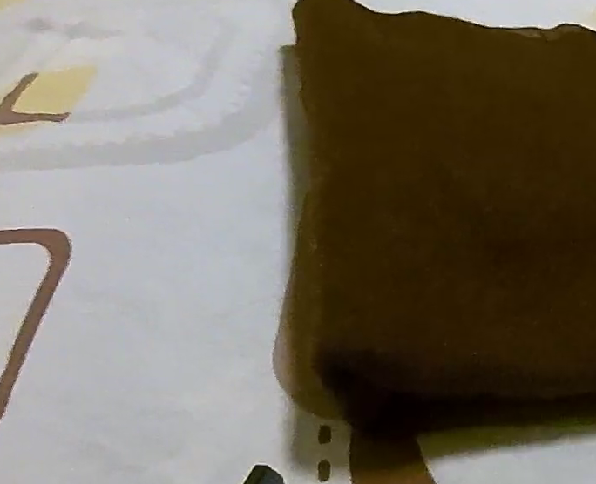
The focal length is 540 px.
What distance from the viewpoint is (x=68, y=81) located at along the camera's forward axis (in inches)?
12.30

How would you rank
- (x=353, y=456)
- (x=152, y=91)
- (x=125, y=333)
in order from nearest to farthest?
1. (x=353, y=456)
2. (x=125, y=333)
3. (x=152, y=91)

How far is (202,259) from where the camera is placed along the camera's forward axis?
0.20 m

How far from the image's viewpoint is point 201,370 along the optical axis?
0.17 metres

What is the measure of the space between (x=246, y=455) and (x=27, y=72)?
1.035ft

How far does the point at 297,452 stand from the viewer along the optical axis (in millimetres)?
144

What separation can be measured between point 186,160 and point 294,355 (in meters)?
0.12

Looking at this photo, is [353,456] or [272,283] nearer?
[353,456]

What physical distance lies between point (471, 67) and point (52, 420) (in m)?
0.21

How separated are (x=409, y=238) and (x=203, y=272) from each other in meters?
0.08

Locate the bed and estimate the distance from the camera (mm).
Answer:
(113, 360), 170 mm

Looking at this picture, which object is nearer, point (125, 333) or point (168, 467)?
point (168, 467)

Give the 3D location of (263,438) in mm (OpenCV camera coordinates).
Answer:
(-12, 55, 148)

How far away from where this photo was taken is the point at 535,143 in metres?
0.18

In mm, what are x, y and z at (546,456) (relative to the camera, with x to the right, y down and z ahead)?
(71, 63, 136)

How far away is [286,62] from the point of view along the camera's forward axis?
30.3 centimetres

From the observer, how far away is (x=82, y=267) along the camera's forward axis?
0.655ft

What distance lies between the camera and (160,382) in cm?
16.3
